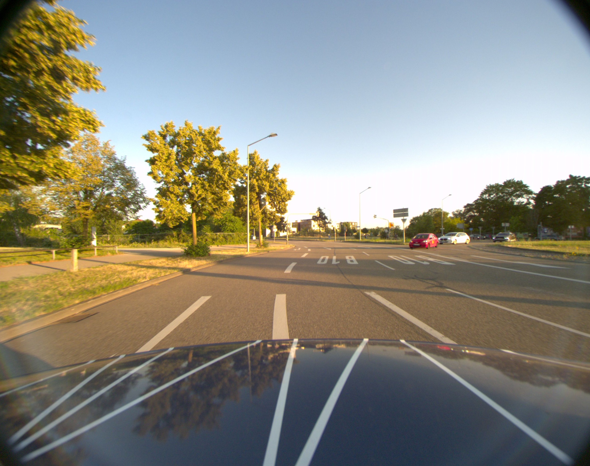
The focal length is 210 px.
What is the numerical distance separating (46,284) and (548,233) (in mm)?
87117

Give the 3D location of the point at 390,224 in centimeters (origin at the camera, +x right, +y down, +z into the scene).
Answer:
(2358, -269, 5181)

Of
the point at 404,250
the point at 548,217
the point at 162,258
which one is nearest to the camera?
the point at 162,258

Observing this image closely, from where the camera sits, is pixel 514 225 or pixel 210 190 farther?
pixel 514 225

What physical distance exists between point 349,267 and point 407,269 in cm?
242

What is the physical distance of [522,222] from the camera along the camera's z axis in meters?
60.6

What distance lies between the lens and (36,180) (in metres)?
6.50

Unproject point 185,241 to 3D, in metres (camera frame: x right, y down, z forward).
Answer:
(-15.76, 0.86, 29.51)

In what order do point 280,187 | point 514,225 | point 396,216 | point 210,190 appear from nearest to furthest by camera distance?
1. point 210,190
2. point 280,187
3. point 396,216
4. point 514,225

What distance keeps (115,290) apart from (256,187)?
15.1 m

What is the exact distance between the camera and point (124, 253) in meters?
16.8

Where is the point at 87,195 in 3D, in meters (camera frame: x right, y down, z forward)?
(-15.41, -2.93, 15.26)

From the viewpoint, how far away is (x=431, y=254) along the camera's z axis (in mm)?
14795

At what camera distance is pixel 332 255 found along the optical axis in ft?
50.3

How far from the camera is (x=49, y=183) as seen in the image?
248 inches

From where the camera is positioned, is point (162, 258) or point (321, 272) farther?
point (162, 258)

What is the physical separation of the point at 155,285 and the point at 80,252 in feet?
42.2

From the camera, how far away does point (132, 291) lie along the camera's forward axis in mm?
6096

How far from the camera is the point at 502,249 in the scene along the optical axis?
1644cm

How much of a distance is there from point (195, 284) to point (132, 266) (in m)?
6.46

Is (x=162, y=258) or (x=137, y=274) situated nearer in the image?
(x=137, y=274)

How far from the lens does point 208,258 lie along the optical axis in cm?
1378

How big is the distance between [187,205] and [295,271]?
8559 mm
